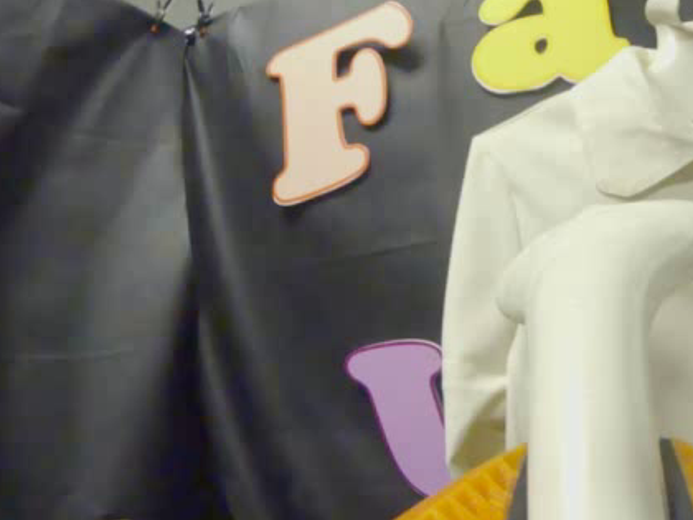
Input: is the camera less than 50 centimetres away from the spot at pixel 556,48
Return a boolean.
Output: False
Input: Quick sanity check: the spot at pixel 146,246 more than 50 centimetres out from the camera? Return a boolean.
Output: True
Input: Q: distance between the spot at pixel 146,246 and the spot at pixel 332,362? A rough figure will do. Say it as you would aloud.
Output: Thirty-three centimetres
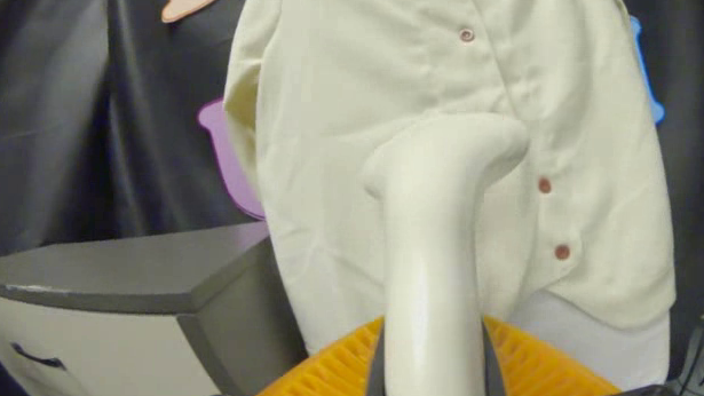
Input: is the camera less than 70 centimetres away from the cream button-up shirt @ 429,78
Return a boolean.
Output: True
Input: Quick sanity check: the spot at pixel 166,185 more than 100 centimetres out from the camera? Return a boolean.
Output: False
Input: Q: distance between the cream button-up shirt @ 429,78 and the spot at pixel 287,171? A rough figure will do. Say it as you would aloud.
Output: Sixteen centimetres
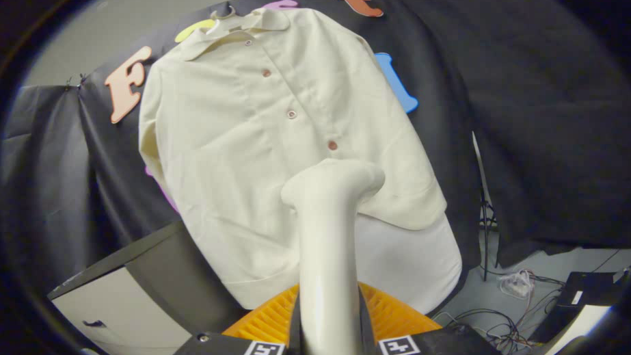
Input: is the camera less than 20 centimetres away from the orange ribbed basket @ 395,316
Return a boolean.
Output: True
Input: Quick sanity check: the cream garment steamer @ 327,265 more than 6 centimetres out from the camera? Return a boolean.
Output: True
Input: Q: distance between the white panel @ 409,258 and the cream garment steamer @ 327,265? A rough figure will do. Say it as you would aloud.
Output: Twenty-six centimetres
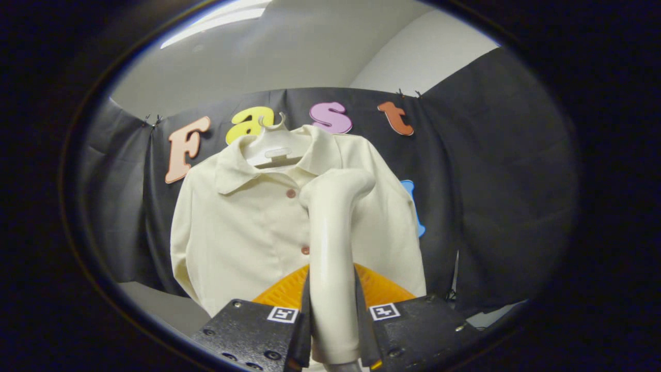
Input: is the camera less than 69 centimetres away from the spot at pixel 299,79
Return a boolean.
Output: False
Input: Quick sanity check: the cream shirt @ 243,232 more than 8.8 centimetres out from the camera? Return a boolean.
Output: True
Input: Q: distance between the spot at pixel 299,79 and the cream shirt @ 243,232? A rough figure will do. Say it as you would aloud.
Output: Two hundred twenty-six centimetres
